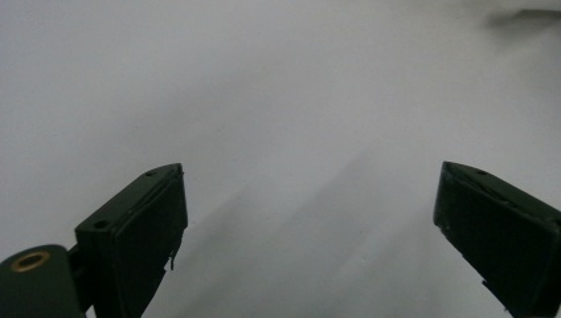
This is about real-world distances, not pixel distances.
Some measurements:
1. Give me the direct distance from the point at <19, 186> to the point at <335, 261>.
0.141 m
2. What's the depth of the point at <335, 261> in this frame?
0.117 m
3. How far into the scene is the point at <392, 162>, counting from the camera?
0.137 m
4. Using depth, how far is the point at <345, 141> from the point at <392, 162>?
0.024 m
